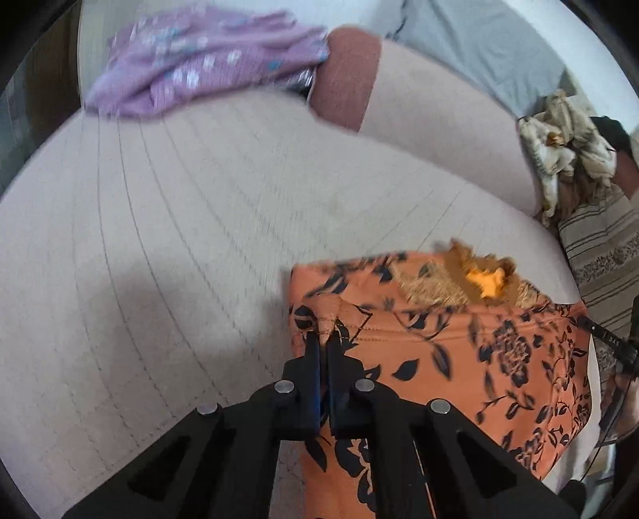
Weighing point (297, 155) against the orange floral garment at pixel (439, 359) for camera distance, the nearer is the orange floral garment at pixel (439, 359).
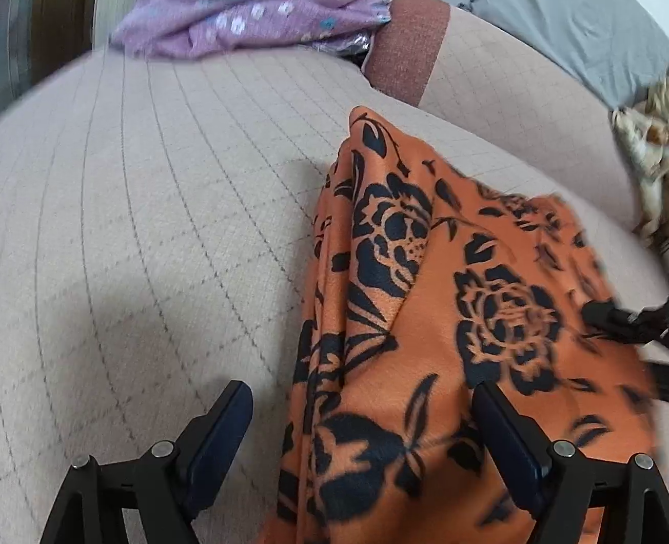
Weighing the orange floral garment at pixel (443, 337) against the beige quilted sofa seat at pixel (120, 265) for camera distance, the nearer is the orange floral garment.
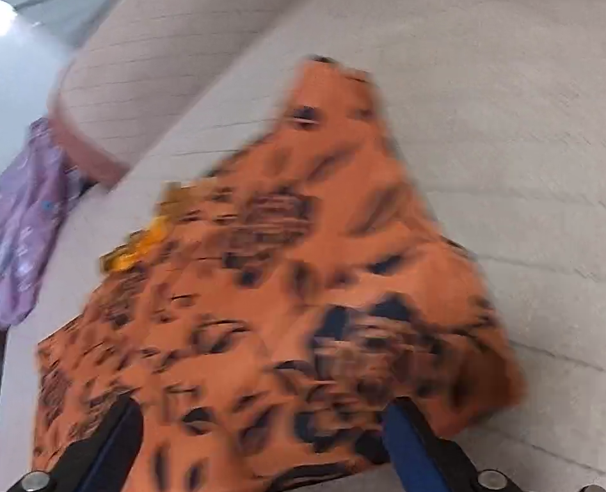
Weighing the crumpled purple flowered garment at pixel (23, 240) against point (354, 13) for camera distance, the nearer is point (354, 13).
